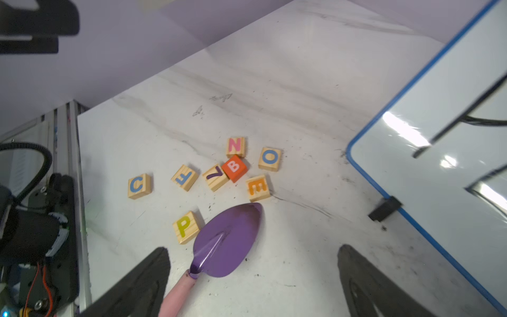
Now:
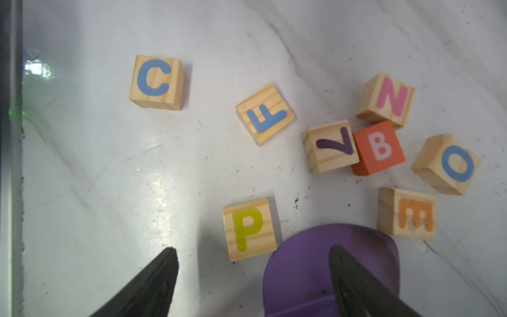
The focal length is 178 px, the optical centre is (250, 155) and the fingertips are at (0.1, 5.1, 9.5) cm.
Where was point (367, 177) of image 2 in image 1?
[240, 181]
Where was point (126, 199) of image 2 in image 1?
[133, 241]
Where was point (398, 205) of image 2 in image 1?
[248, 186]
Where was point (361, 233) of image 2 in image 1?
[241, 206]
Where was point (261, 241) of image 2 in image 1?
[190, 228]
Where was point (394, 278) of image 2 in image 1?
[256, 217]
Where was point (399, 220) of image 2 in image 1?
[250, 192]
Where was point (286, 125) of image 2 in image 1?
[194, 176]
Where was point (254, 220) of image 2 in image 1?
[186, 221]
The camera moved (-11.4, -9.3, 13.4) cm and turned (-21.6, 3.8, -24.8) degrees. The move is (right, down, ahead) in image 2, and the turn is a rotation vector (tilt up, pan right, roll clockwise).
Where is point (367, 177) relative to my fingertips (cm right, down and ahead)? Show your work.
Match in image 1: (240, 181)
Lens distortion: small
Corrected for the turn = (240, 181) rotated by (21.6, -3.8, 24.8) degrees = (232, 106)
Parallax in x = 232 − 367 = -135 px
Pixels from centre = 232 − 250 = -18 px
Depth = (focal length × move right − pixels from centre × move ahead) / parallax = (178 × (-11.4) − (-18) × 13.4) / (-135) = (-2029.2 − (-241.2)) / (-135) = -1788 / (-135) = 13.2 cm
Right of the camera ≈ 8.7 cm
Down from the camera ≈ 1.5 cm
Offset = (right, down, depth) − fingertips = (8.7, 1.5, 13.2) − (0.1, 5.1, 9.5) = (8.6, -3.6, 3.7) cm
Would the fingertips close on that exact spot? no
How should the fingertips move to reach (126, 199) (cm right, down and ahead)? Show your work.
Match in image 1: (133, 241)
Lens distortion: small, but non-square pixels can throw off triangulation
Depth ≈ 12.0 cm
Right of the camera ≈ -8.4 cm
Down from the camera ≈ 2.7 cm
Offset = (right, down, depth) − fingertips = (-8.4, 2.7, 12.0) − (0.1, 5.1, 9.5) = (-8.5, -2.4, 2.5) cm
Would the fingertips close on that exact spot? no
